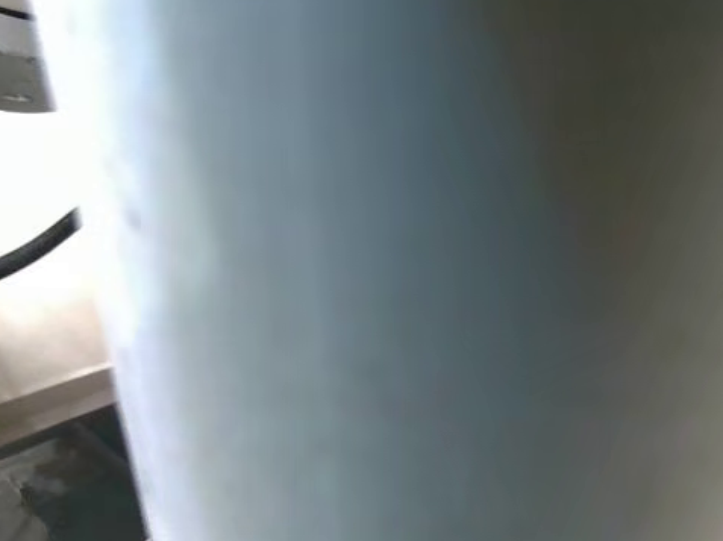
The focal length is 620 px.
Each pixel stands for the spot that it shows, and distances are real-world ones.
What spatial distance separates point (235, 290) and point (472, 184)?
0.023 m

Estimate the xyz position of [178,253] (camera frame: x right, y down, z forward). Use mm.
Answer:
(-18, -2, 58)

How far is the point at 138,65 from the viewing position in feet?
0.175

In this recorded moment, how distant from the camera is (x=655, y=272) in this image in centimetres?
5.2

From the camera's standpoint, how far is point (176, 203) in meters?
0.056

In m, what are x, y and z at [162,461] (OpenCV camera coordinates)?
(-0.022, 0.021, 0.066)

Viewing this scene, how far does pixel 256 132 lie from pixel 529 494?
0.131ft

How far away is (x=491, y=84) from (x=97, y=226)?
0.140ft

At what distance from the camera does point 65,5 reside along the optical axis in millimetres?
57

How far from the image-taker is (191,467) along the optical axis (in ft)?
0.204

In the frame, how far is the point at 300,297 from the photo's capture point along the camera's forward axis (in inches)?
2.05

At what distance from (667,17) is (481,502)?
4.2 centimetres

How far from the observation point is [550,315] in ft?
0.165

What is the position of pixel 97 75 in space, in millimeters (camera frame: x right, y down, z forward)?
(-25, -18, 57)

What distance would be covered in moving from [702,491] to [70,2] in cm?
8.7

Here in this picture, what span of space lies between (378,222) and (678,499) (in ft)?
0.149

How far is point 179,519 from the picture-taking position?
0.066 metres

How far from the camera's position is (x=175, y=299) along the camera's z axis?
0.059m
